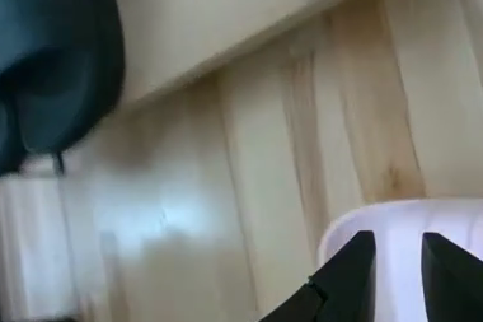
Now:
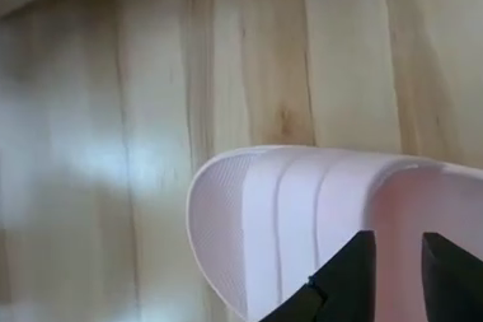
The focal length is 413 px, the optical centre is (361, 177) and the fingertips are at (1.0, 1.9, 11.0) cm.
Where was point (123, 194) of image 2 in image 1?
[242, 258]
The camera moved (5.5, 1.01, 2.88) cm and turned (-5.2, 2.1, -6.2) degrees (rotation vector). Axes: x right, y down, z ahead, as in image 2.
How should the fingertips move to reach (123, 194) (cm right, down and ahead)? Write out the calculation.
In image 1: (242, 258)
Lens distortion: small
With the camera's turn undone = (242, 258) rotated by (5.2, -2.1, 6.2) degrees = (221, 206)
Parallax in x = 221 - 123 = 98 px
Pixels from centre = 221 - 361 = -140 px
Depth = (focal length * move right - pixels from centre * move ahead) / parallax = (413 * 5.5 - (-140) * 2.88) / 98 = (2271.5 - (-403.2)) / 98 = 2674.7 / 98 = 27.3 cm
Right of the camera = (x - centre x) * depth / focal length = (123 - 361) * 27.3 / 413 = -15.7 cm
Down from the camera = (y - centre y) * depth / focal length = (194 - 177) * 27.3 / 413 = 1.1 cm
Offset = (right, down, depth) - fingertips = (-15.7, 1.1, 27.3) - (1.0, 1.9, 11.0) = (-16.7, -0.8, 16.3) cm
Between the fingers? no
